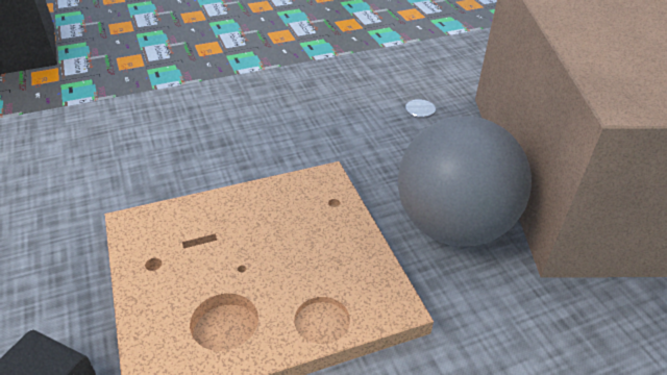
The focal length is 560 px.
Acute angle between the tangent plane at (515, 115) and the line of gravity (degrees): 0 deg
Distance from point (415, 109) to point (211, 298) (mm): 203 mm
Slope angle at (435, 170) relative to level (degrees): 50 deg
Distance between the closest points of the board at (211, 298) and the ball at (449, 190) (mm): 16 mm
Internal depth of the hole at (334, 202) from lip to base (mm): 4 mm
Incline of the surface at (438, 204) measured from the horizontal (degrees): 76 deg
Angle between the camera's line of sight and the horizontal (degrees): 42 deg
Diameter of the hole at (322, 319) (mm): 25 mm
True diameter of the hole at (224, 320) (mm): 30 mm
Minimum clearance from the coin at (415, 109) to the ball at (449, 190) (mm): 74 mm
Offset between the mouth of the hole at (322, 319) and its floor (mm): 4 mm
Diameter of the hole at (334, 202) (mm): 7 mm
